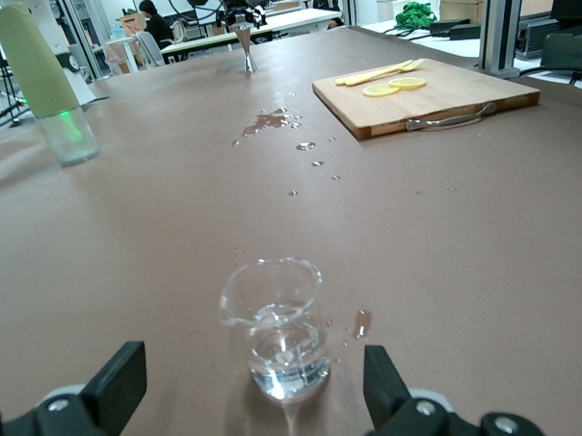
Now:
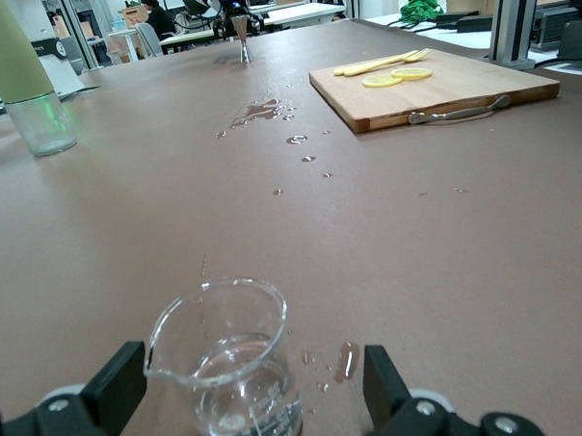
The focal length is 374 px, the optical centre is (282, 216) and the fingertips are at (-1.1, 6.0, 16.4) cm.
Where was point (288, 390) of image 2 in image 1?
[318, 344]
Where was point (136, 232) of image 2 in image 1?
[170, 230]
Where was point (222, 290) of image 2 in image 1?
[271, 266]
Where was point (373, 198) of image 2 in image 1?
[377, 197]
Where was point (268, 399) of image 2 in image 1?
[309, 340]
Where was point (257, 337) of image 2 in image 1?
[296, 303]
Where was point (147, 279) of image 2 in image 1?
[188, 268]
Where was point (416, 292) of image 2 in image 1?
[416, 271]
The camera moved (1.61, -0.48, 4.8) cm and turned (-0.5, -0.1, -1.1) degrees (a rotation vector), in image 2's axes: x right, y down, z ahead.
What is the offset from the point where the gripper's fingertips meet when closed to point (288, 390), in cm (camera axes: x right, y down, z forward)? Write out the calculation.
In image 1: (318, 344)
Lens distortion: small
With the camera's turn undone = (318, 344) rotated by (0.5, 0.1, 1.1) degrees = (316, 341)
Parallax in y = 341 - 390 = -49 px
Pixels from centre = 341 - 216 = 125 px
Depth = (focal length · move down - pixels from centre · move ahead) / parallax = (374 · (-0.48) - 125 · 4.8) / (-49) = (-179.52 - 600) / (-49) = -779.52 / (-49) = 15.9 cm
Right of the camera = (x - centre x) · depth / focal length = (288 - 282) · 15.9 / 374 = 0.3 cm
Down from the camera = (y - centre y) · depth / focal length = (390 - 216) · 15.9 / 374 = 7.4 cm
From the fingertips = (right, down, depth) - fingertips = (0.3, 7.4, 15.9) - (-1.1, 6.0, 16.4) = (1.4, 1.4, -0.5) cm
If I closed now, would that point be between the fingertips? maybe
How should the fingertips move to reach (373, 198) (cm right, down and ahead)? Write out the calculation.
In image 1: (377, 197)
Lens distortion: small
With the camera's turn undone = (377, 197) rotated by (0.5, 0.1, 1.1) degrees = (378, 196)
Parallax in x = 378 - 373 = 5 px, too small to triangulate
Depth by eye ≈ 29.7 cm
Right of the camera = (x - centre x) · depth / focal length = (373 - 282) · 29.7 / 374 = 7.2 cm
Down from the camera = (y - centre y) · depth / focal length = (198 - 216) · 29.7 / 374 = -1.4 cm
From the fingertips = (right, down, depth) - fingertips = (7.2, -1.4, 29.7) - (-1.1, 6.0, 16.4) = (8.3, -7.4, 13.3) cm
If I closed now, would that point be between the fingertips? no
